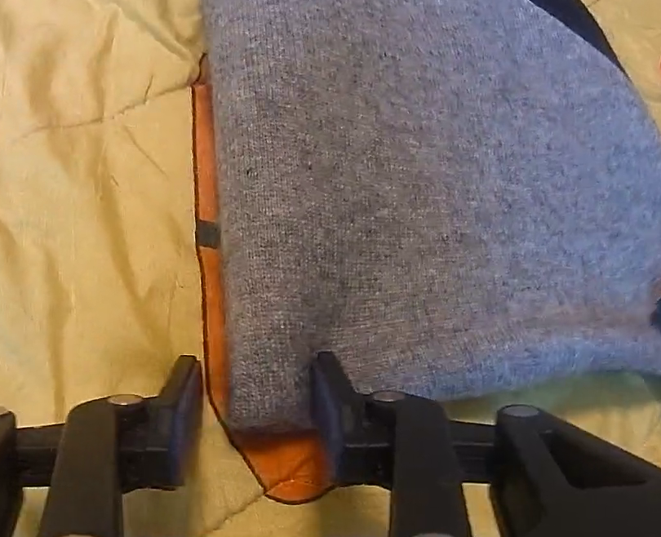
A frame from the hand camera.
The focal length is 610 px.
The camera's distance to point 247,312 is greater than its distance to point 511,458 by 6.5 cm.
The camera's distance to point 478,3 is greater than its distance to point 246,252 by 7.6 cm.
The camera's distance to point 477,122 is greater than its distance to point 178,296 by 3.9 cm.
The range from the camera to point 423,366 is 16.8 cm.
